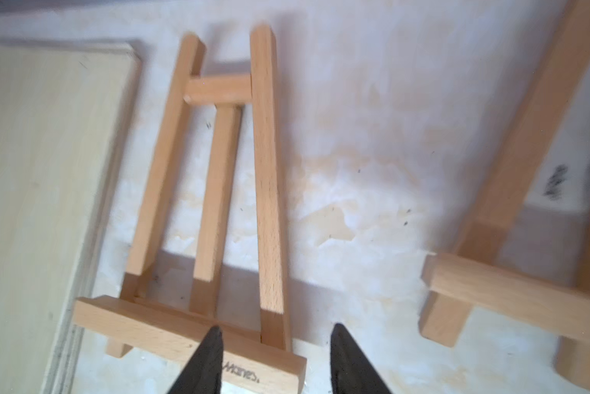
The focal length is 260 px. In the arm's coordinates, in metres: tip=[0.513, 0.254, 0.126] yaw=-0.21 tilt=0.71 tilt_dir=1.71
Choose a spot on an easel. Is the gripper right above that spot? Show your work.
Easel: at (219, 209)
Where the gripper would land: (314, 295)
Offset right in the image ≈ -0.077 m
Offset up in the image ≈ 0.063 m
Image right, in the arm's axes = (cos(yaw), sin(yaw)) = (cos(-0.21), sin(-0.21)) = (0.978, -0.208)
Image up, in the arm's axes = (-sin(yaw), cos(yaw)) = (0.208, 0.978)
Move = offset right × image right + offset up × image up = -0.077 × (0.978, -0.208) + 0.063 × (0.208, 0.978) = (-0.062, 0.078) m
Goal = tip + move = (0.513, 0.254) + (-0.062, 0.078) = (0.451, 0.332) m
Length of the move = √((-0.062)² + 0.078²) = 0.100 m
Lined up (within 0.02 m)? 0.100 ≥ 0.02, so no
